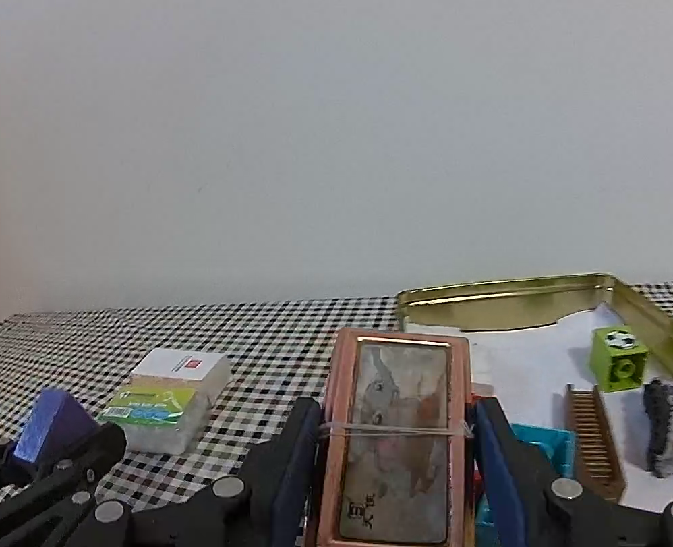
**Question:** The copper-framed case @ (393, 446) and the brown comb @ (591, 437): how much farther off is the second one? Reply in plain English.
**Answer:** The brown comb @ (591, 437) sits 7.9 centimeters further back.

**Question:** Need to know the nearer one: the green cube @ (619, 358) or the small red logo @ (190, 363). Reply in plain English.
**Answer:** That would be the green cube.

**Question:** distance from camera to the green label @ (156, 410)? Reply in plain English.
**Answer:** It's about 25.2 centimeters away.

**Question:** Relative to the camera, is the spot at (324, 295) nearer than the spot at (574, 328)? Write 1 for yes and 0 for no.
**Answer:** 0

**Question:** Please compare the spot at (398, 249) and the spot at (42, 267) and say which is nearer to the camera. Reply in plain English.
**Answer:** The spot at (398, 249).

